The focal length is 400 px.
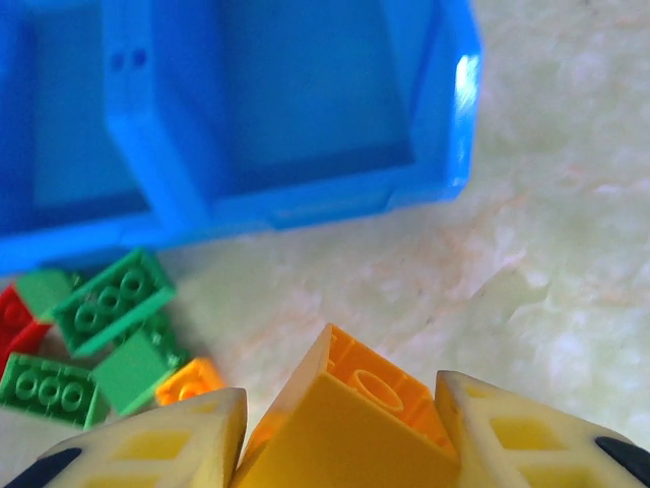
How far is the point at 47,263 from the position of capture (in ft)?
0.79

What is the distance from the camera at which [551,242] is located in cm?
25.1

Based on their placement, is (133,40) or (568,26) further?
(568,26)

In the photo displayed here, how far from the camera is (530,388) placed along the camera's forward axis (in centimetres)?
23.5

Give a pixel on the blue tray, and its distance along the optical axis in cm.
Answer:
[305,198], 21.4 cm

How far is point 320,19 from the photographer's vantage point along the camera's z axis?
30.0cm

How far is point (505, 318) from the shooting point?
0.802 ft

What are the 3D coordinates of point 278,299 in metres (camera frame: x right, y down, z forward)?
(-0.032, 0.036, 0.260)

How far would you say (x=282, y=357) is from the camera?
0.25m

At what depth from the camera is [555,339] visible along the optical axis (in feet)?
0.79

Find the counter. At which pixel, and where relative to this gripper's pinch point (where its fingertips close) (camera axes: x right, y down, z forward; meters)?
[548, 254], offset (0.139, -0.030, 0.157)

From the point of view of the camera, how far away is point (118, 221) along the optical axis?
22.1 cm

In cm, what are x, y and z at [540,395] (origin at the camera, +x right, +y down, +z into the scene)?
(12.7, 9.0, 23.3)

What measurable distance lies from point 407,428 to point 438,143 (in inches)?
6.85

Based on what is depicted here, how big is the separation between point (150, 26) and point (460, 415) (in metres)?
0.20

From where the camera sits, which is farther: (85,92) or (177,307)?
(85,92)

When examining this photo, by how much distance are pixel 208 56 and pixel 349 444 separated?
0.26 meters

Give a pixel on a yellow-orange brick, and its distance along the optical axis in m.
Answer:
(355, 406), 0.069 m

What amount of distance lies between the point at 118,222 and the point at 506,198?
240 millimetres

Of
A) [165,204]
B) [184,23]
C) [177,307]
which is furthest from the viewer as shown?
[177,307]
